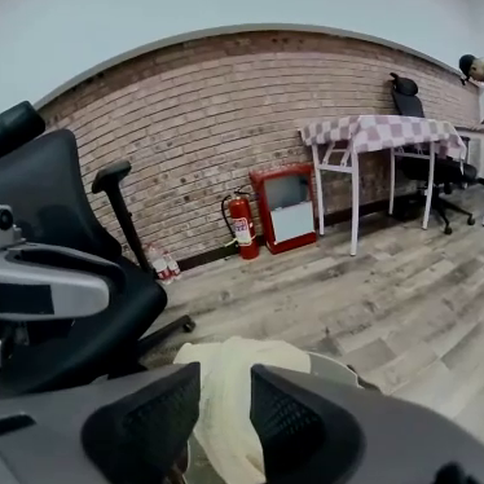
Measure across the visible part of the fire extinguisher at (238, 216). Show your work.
Physical span ≈ 45.9 cm
Opposite edges: (231, 194), (252, 258)
Span in pixels = √((252 − 231)² + (258 − 194)²) = 67 px
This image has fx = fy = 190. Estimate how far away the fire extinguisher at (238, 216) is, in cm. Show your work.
Depth = focal length × physical span / span in pixels = 190 × 45.9 / 67 = 130.2 cm
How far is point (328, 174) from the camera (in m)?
1.288
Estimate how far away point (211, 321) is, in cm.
97.8
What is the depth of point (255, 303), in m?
1.000
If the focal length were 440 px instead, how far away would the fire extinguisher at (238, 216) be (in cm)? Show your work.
Depth = focal length × physical span / span in pixels = 440 × 45.9 / 67 = 301.4 cm
